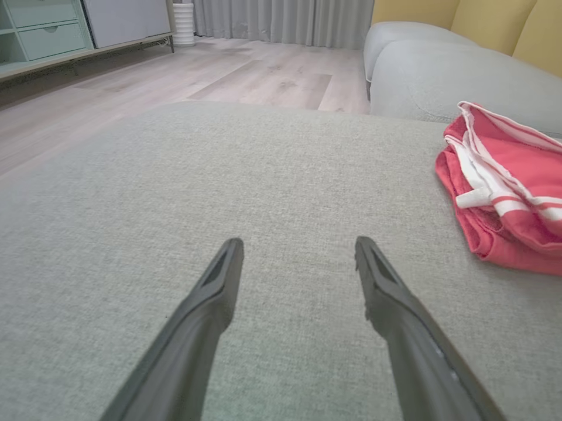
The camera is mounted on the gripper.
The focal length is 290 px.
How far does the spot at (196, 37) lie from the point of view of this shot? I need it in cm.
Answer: Close to 340.3 centimeters.
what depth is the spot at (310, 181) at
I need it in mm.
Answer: Close to 241 millimeters.
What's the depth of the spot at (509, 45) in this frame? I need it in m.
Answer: Roughly 1.289 meters.
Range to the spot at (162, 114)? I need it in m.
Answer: Close to 0.389 meters.
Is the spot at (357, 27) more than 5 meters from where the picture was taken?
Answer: No.
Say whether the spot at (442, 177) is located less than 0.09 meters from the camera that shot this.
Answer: No.
